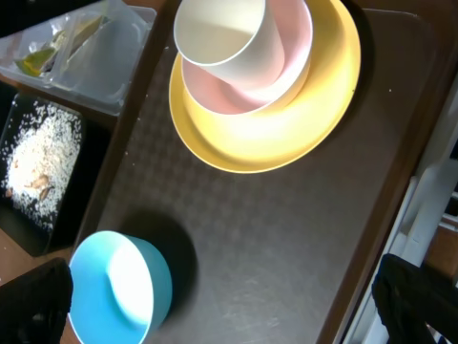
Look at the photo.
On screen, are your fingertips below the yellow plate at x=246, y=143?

Yes.

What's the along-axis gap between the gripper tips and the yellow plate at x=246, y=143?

Counting only the direction the gripper points, the yellow plate at x=246, y=143 is ahead of the jaw tips by 209 millimeters.

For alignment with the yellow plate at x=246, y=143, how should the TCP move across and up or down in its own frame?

The sideways and vertical offset from the gripper's axis to the yellow plate at x=246, y=143 is 26 millimeters to the right and 29 millimeters down.

